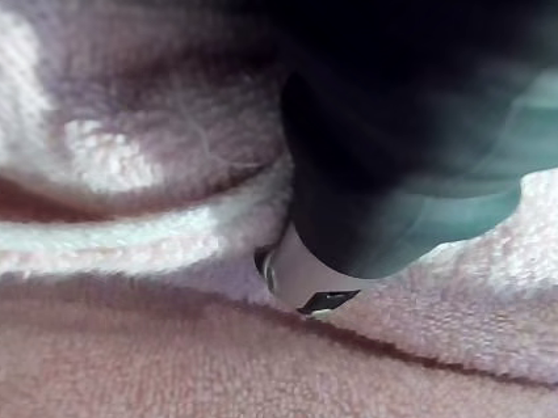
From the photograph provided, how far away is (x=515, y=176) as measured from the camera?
66mm

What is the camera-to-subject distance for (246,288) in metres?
0.12

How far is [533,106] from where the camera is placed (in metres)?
0.05

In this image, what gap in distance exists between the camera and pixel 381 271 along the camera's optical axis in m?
0.08

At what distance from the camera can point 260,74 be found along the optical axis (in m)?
0.09

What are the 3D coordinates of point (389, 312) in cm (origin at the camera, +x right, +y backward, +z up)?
(3.0, -10.3, -2.8)

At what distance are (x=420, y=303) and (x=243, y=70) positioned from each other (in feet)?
0.24

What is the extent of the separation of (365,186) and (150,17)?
0.201 ft

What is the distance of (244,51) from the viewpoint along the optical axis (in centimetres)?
9.3

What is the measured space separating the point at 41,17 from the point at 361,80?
3.00 inches

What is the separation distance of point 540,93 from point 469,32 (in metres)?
0.01

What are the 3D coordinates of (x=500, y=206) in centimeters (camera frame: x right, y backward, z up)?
(4.3, -7.4, 0.1)

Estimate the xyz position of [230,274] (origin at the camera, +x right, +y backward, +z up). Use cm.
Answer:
(-1.4, -11.9, -2.0)

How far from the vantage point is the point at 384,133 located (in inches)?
2.49

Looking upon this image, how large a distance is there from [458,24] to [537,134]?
0.074 feet

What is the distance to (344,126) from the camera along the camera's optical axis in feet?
0.22

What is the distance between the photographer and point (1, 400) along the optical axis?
0.384 ft
